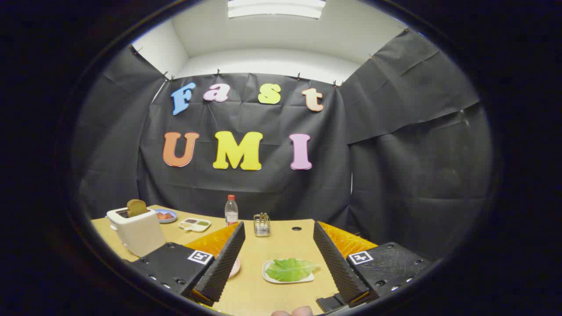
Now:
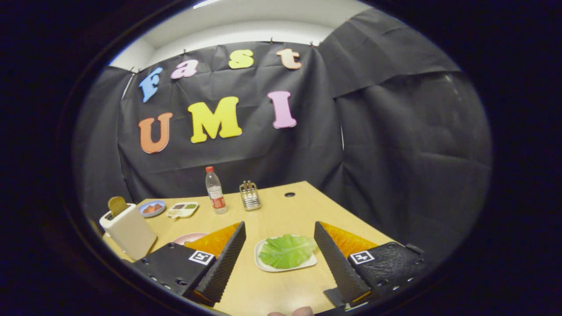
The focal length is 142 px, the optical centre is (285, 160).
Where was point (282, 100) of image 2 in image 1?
[302, 143]
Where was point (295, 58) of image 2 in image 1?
[318, 99]
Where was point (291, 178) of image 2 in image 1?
[299, 215]
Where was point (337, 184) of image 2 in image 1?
[341, 223]
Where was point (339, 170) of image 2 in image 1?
[344, 212]
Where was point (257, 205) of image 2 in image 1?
[266, 233]
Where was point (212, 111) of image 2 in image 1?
[237, 143]
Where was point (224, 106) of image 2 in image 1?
[249, 140]
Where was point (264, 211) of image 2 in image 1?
[272, 239]
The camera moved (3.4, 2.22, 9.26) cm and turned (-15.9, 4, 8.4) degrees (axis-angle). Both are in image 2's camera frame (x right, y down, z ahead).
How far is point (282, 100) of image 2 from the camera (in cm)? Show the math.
Match in image 1: (302, 143)
Lens distortion: too large to triangulate
Estimated depth ≈ 90.4 cm
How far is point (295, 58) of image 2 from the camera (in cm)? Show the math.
Match in image 1: (318, 99)
Lens distortion: too large to triangulate
Estimated depth ≈ 85.8 cm
